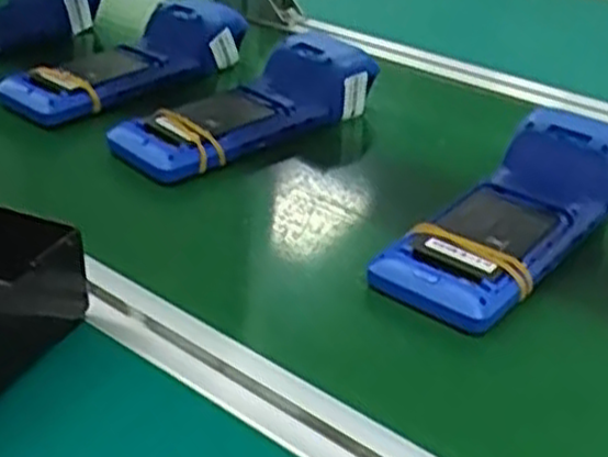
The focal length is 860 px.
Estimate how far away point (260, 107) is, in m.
0.655
